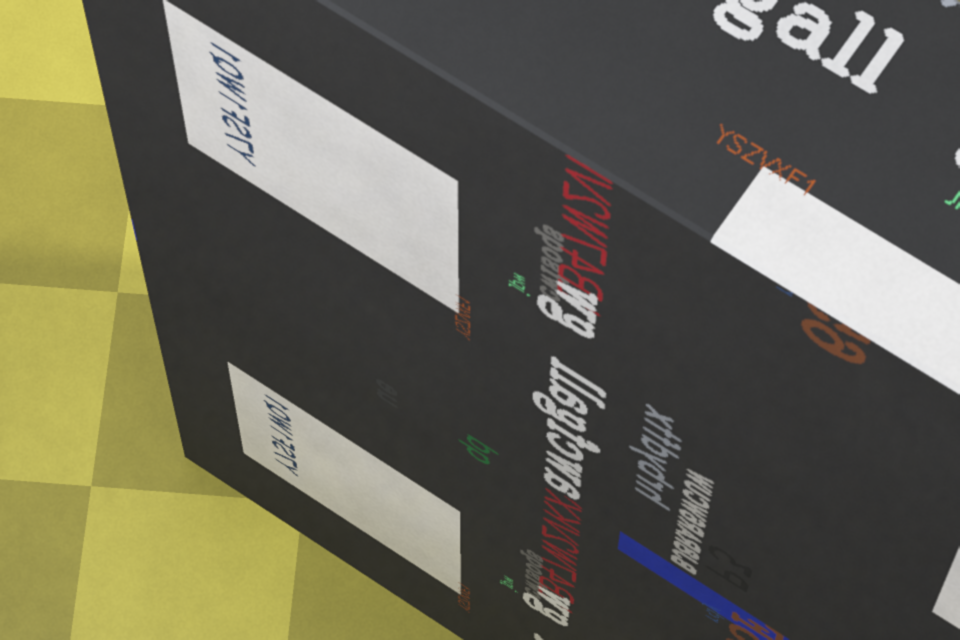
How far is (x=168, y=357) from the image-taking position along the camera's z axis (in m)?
0.705

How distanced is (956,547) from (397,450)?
0.547 feet

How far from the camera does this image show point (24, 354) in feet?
2.544

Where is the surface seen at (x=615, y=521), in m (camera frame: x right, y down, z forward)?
(0.026, 0.038, 0.614)

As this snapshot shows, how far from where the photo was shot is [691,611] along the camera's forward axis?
630mm

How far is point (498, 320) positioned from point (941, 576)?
0.292 ft

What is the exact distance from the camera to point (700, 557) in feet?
1.973

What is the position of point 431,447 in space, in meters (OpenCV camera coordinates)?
(-0.010, 0.025, 0.645)

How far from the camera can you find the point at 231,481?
0.757m

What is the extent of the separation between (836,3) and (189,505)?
0.995 ft

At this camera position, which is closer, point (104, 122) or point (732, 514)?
point (732, 514)

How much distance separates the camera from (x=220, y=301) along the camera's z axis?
651mm

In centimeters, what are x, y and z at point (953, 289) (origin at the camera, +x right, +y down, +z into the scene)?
(7.0, -0.5, 48.0)

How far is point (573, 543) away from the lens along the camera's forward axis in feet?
2.100

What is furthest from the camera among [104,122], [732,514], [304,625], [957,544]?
[104,122]

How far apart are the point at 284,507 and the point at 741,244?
0.283 meters

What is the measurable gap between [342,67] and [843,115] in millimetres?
81

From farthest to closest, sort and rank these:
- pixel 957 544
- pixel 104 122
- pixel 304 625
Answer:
pixel 104 122 → pixel 304 625 → pixel 957 544

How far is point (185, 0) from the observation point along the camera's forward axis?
0.532 meters

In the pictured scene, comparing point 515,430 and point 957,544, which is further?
point 515,430

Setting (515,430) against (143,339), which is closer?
(515,430)

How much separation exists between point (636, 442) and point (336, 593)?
0.194 m

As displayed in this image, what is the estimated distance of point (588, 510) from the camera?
618mm
